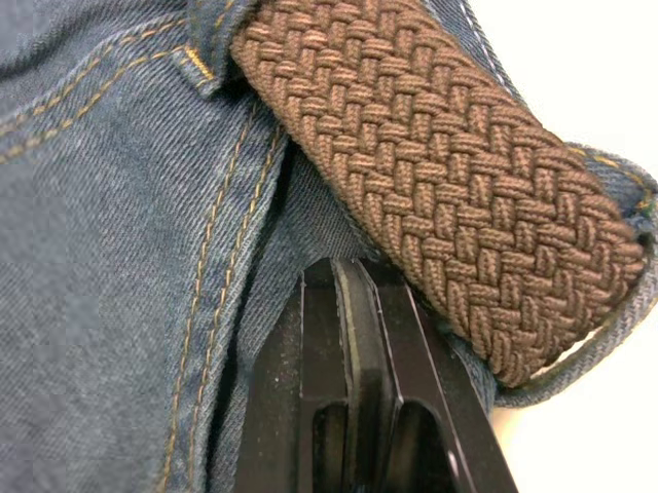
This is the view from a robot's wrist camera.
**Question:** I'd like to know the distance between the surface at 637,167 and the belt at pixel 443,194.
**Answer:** The distance is about 4.9 cm.

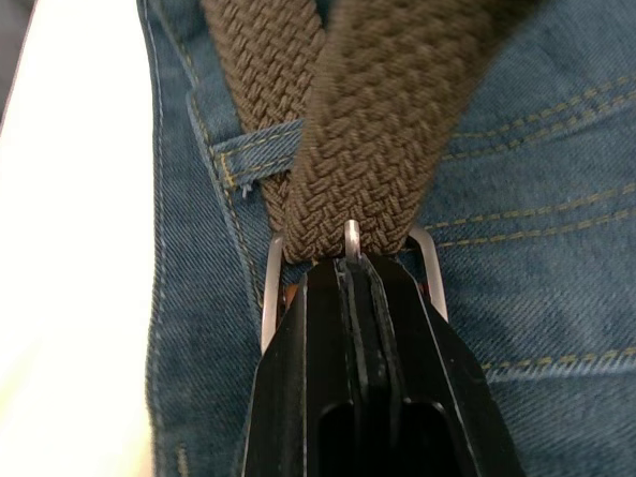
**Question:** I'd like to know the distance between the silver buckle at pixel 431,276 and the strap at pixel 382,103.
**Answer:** The distance is about 3.7 cm.

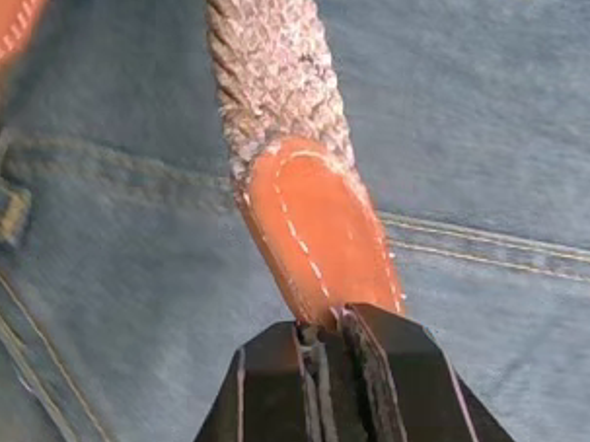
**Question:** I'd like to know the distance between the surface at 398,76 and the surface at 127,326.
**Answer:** The distance is about 10.5 cm.

